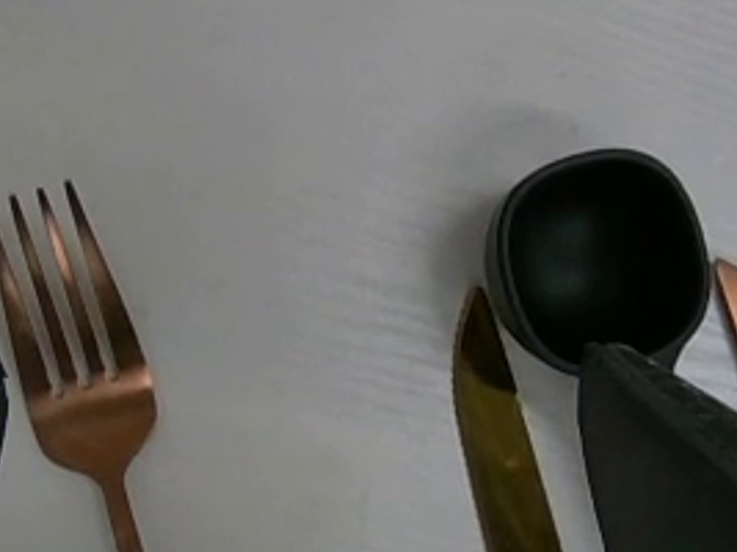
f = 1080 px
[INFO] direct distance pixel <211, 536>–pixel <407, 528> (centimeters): 4.3
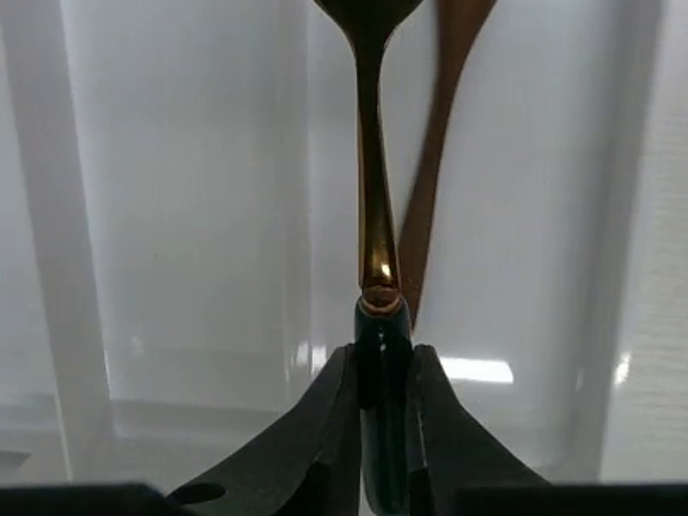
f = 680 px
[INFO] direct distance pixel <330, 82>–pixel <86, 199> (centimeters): 9.6
